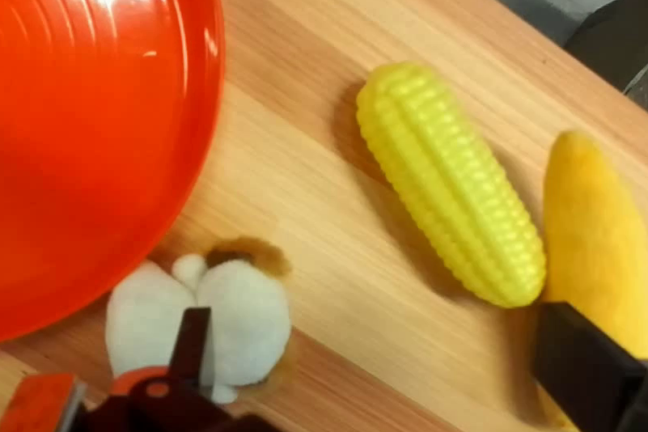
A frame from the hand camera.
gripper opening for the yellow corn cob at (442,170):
33 millimetres
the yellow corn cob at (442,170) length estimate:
97 millimetres
